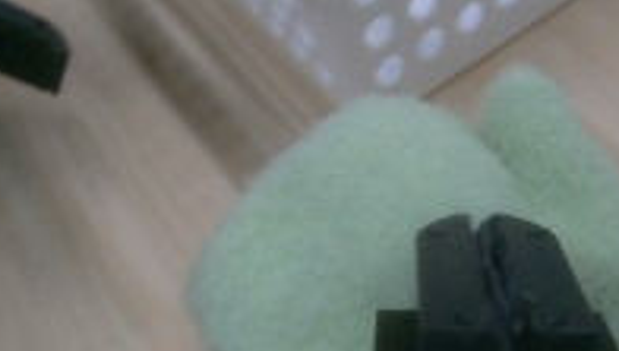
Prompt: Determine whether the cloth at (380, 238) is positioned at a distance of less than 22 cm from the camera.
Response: yes

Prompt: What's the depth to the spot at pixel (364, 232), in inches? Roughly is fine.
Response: It's 6 in away.

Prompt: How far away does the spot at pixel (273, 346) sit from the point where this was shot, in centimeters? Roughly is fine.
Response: Maybe 14 cm.

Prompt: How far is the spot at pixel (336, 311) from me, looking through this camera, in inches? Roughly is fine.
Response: I'd say 5 in.

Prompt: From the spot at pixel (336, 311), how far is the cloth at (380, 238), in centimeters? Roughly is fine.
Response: It's about 2 cm.

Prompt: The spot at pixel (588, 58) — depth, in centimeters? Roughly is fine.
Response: The spot at pixel (588, 58) sits about 21 cm away.

